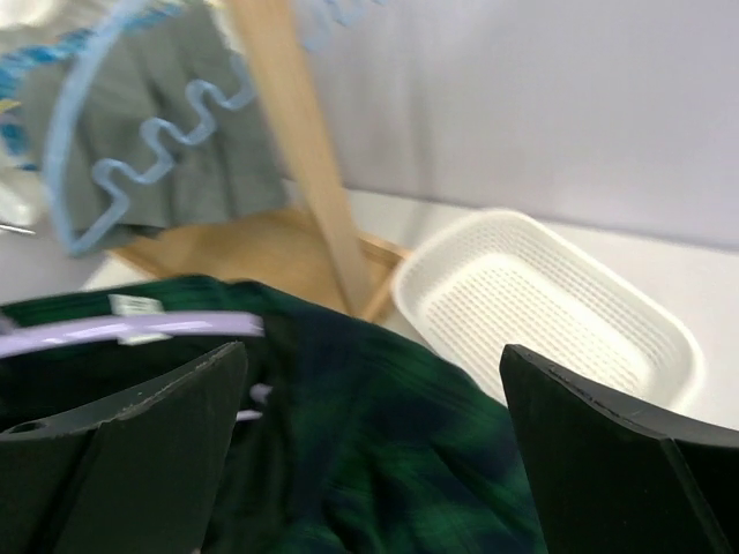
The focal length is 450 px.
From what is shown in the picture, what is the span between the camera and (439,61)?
0.592 m

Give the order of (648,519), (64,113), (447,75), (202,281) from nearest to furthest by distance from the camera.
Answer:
(648,519) < (202,281) < (64,113) < (447,75)

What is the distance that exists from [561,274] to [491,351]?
0.151m

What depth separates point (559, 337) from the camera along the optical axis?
0.591 meters

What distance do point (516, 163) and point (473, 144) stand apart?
73 millimetres

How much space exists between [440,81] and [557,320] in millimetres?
374

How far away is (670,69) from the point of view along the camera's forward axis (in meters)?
0.497

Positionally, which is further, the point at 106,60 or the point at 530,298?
the point at 530,298

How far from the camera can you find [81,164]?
1.588 feet

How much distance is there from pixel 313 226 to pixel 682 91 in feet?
1.557

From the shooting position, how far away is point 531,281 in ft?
2.120

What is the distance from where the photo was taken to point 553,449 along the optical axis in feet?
0.346

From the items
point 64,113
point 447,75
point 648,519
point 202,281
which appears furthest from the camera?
point 447,75

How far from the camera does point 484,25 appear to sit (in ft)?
1.745

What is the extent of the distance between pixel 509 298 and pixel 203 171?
45.2 centimetres

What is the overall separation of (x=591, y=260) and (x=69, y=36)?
2.296 ft

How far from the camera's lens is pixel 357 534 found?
0.349 metres

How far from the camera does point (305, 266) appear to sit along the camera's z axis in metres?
0.775

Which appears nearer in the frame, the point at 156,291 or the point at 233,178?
the point at 156,291

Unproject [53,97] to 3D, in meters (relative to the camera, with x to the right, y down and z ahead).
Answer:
(-0.319, -0.205, 0.450)

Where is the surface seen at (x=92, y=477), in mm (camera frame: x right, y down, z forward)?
(-41, 28, 67)

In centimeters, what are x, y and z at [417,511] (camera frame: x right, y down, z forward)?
(4.4, 17.5, 35.6)
